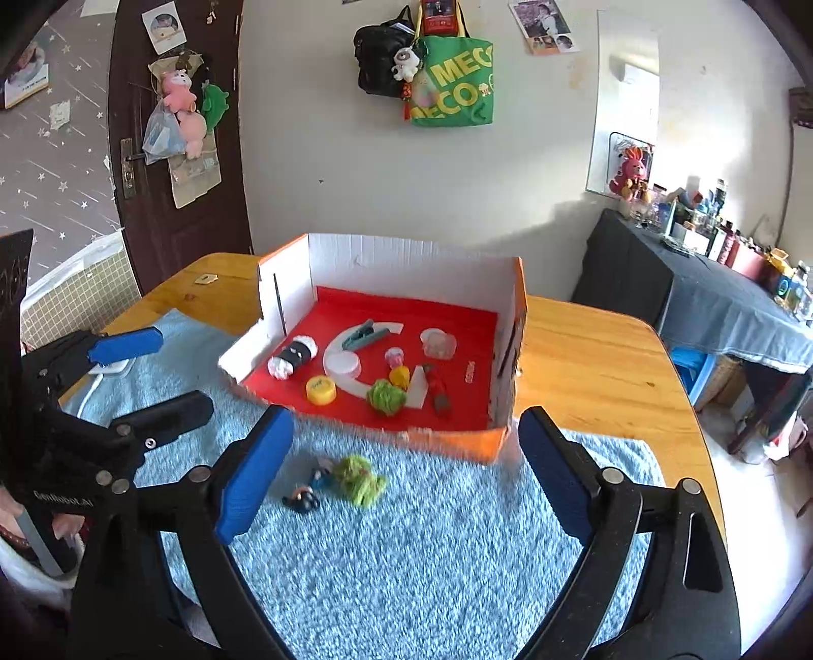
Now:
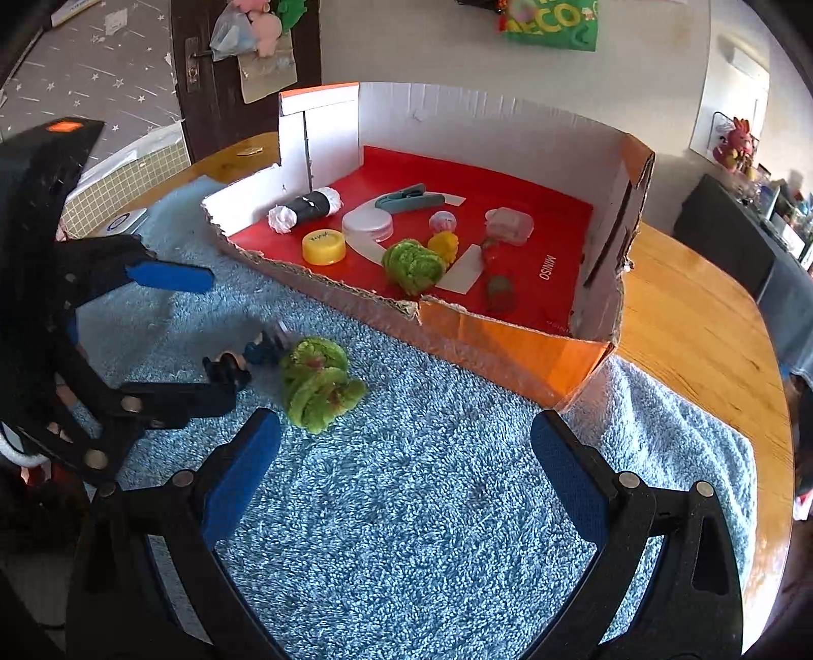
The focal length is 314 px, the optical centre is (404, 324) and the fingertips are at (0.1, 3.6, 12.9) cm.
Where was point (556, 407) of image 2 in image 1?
[489, 462]
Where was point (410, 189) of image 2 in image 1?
[363, 326]
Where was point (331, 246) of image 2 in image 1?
[327, 391]
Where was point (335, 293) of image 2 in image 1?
[342, 427]
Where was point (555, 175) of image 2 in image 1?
[466, 295]
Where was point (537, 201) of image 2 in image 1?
[455, 318]
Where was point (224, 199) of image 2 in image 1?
[231, 356]
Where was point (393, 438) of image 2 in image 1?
[405, 499]
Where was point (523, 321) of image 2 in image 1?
[460, 421]
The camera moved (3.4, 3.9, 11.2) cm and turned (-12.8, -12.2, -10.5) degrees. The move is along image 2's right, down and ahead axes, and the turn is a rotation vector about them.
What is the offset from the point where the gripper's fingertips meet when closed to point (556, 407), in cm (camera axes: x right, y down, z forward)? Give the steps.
Same point in image 1: (489, 462)
Lens distortion: too large to triangulate
Estimated depth ≈ 13.2 cm
Right of the camera ≈ 7.2 cm
Down from the camera ≈ 3.9 cm
From the fingertips = (right, down, depth) - fingertips = (7.2, 3.9, 13.2) - (0.1, 3.6, 12.9) = (7.1, 0.3, 0.3) cm
Between the fingers? no
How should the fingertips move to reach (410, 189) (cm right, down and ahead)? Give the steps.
Same point in image 1: (363, 326)
Lens distortion: too large to triangulate
Estimated depth ≈ 27.0 cm
Right of the camera ≈ 0.6 cm
Down from the camera ≈ -12.4 cm
From the fingertips = (right, down, depth) - fingertips = (0.6, -12.4, 27.0) - (0.1, 3.6, 12.9) = (0.5, -16.0, 14.1) cm
Between the fingers? no
